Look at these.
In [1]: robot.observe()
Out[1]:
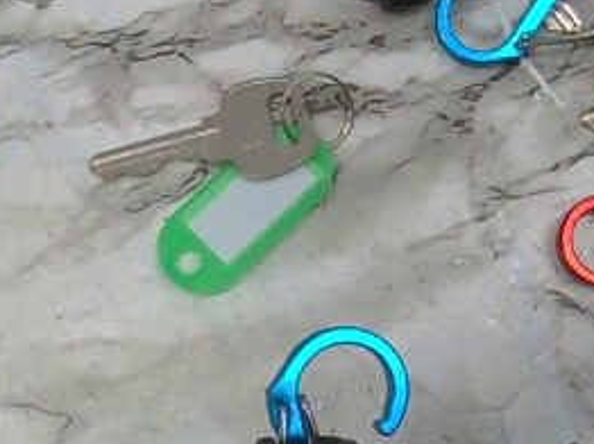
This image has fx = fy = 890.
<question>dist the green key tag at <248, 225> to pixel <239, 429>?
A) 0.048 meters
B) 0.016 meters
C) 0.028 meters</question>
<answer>A) 0.048 meters</answer>
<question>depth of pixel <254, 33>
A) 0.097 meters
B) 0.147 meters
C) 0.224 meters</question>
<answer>C) 0.224 meters</answer>
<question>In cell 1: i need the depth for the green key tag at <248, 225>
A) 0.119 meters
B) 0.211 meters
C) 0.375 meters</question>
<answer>B) 0.211 meters</answer>
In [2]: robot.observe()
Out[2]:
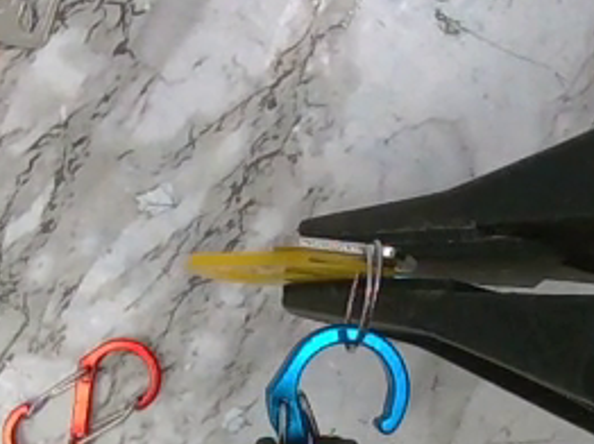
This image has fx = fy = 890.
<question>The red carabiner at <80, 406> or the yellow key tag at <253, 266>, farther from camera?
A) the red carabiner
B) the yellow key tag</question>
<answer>A) the red carabiner</answer>
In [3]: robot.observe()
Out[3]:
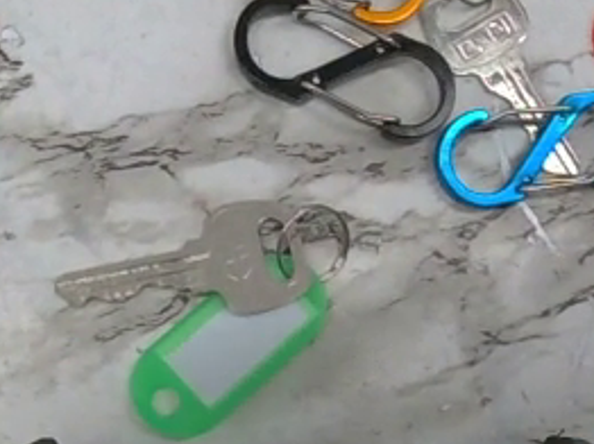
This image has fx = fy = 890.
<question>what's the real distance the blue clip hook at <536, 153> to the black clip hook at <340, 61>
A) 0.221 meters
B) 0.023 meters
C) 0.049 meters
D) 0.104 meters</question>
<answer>C) 0.049 meters</answer>
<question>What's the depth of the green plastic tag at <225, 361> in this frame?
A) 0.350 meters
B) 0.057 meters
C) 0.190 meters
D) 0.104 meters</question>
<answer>C) 0.190 meters</answer>
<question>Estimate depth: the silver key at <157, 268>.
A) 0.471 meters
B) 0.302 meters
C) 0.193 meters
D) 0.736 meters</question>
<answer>C) 0.193 meters</answer>
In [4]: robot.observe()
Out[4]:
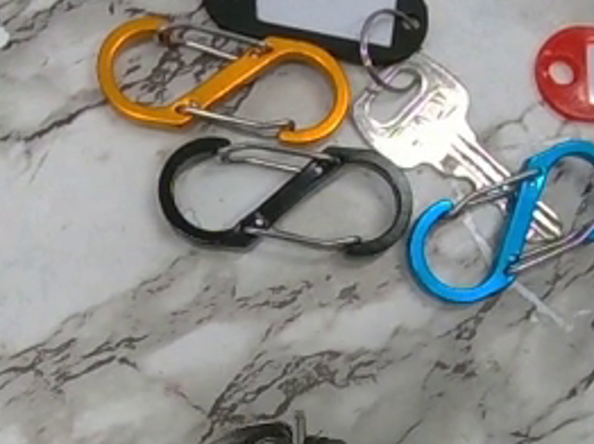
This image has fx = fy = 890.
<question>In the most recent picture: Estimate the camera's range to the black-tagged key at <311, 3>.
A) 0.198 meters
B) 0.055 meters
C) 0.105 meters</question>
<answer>A) 0.198 meters</answer>
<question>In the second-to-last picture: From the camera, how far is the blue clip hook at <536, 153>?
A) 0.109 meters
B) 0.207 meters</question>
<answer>B) 0.207 meters</answer>
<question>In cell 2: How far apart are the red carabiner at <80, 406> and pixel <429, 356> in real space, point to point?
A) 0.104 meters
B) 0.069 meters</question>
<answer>A) 0.104 meters</answer>
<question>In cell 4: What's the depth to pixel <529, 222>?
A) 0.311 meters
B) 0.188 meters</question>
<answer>B) 0.188 meters</answer>
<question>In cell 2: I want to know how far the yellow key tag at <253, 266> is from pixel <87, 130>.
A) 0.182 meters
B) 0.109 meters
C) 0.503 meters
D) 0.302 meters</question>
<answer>B) 0.109 meters</answer>
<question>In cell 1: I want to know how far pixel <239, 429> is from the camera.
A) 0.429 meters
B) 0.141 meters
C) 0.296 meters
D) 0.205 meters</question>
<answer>D) 0.205 meters</answer>
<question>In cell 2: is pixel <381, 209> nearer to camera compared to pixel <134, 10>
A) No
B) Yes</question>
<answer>B) Yes</answer>
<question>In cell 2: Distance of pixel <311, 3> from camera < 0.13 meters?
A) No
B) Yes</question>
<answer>A) No</answer>
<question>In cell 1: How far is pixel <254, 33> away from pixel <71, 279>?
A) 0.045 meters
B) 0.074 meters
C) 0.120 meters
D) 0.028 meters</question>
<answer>B) 0.074 meters</answer>
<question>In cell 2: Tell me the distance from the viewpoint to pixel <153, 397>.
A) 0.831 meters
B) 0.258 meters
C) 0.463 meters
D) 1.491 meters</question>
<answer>B) 0.258 meters</answer>
